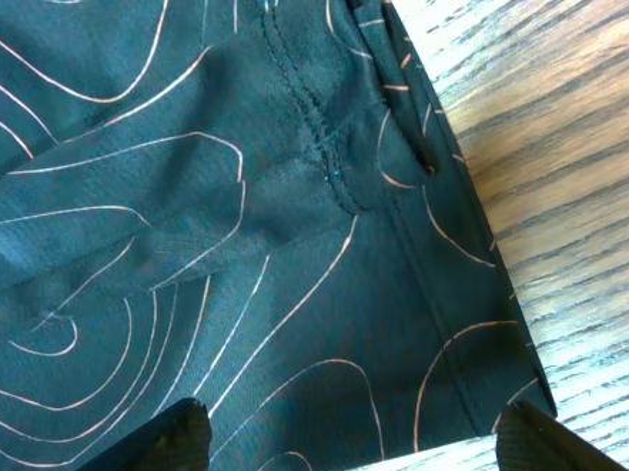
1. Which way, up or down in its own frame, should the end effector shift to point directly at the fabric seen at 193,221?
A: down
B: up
B
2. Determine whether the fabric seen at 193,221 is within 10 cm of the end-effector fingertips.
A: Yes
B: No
A
